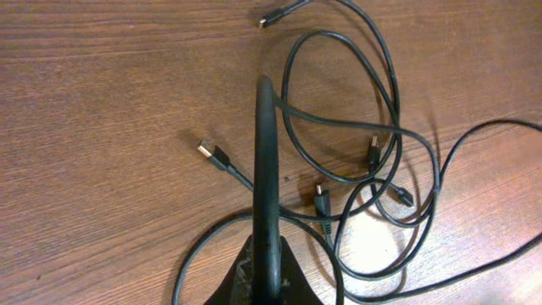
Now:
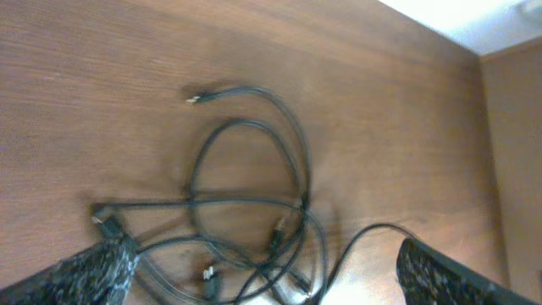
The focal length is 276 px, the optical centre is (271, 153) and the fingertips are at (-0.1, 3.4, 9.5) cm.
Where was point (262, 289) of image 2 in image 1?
[366, 203]
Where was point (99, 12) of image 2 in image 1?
out of view
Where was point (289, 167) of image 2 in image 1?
[372, 79]
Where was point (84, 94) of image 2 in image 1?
[164, 36]
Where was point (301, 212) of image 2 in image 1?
[393, 125]
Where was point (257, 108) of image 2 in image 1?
[328, 18]
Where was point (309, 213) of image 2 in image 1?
[401, 126]
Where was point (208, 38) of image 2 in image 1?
out of view
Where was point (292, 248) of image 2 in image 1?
[390, 163]
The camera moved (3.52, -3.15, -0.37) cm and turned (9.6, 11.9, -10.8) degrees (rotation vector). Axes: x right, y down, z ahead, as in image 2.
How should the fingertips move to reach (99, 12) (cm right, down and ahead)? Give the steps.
Match in image 1: out of view, so can't triangulate
Depth: about 24.2 cm
Right of the camera: about -15.3 cm
Down from the camera: about -12.5 cm
Offset = (right, down, depth) - fingertips = (-15.3, -12.5, 24.2) - (-0.1, 3.4, 9.5) = (-15.2, -15.9, 14.7) cm
Between the fingers? no
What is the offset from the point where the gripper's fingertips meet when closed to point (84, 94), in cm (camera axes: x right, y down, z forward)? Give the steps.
Match in image 1: (164, 36)
Lens distortion: small
With the camera's turn undone = (164, 36) rotated by (-9.6, -11.9, 10.8) degrees = (123, 55)
Disparity in x = 123 - 84 = 39 px
Pixels from centre = 123 - 271 = -148 px
Depth = (focal length * move right - pixels from centre * move ahead) / disparity = (276 * 3.52 - (-148) * (-0.37)) / 39 = (971.52 - 54.76) / 39 = 916.76 / 39 = 23.5 cm
Right of the camera: about -16.2 cm
Down from the camera: about -5.1 cm
Offset = (right, down, depth) - fingertips = (-16.2, -5.1, 23.5) - (-0.1, 3.4, 9.5) = (-16.1, -8.5, 14.0) cm
Between the fingers? no
